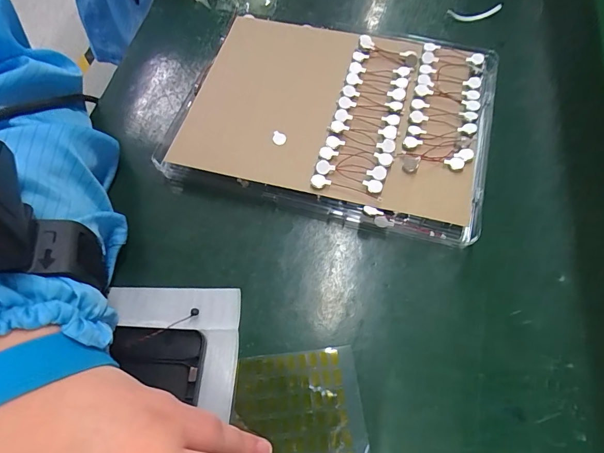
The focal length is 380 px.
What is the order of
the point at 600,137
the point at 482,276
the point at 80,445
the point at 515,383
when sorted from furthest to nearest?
1. the point at 600,137
2. the point at 482,276
3. the point at 515,383
4. the point at 80,445

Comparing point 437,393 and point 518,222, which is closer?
point 437,393

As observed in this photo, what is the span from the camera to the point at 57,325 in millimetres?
159

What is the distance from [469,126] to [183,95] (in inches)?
8.42

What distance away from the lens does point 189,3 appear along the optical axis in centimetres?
36.9

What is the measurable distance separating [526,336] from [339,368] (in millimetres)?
107

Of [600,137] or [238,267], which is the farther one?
[600,137]

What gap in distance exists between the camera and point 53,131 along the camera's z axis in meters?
0.22

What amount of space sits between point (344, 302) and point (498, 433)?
0.334 ft

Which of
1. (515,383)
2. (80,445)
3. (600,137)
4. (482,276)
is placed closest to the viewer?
(80,445)

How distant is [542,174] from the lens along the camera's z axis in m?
0.26

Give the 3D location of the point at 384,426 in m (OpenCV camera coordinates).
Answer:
(0.043, 0.104, 0.199)

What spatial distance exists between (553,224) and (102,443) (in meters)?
0.27

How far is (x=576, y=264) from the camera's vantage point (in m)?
0.23

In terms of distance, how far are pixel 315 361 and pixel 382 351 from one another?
0.125ft

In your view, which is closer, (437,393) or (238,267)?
(437,393)

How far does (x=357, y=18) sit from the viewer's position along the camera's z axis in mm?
353

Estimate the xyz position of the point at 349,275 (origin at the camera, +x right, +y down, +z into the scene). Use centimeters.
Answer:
(2.9, 3.0, 23.8)

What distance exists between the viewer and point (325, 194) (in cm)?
24.7

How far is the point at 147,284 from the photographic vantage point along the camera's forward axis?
236 millimetres

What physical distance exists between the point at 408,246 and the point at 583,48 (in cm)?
22.1

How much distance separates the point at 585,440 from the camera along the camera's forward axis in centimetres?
19.2

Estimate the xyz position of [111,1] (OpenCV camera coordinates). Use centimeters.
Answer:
(-30.6, -36.0, 61.7)
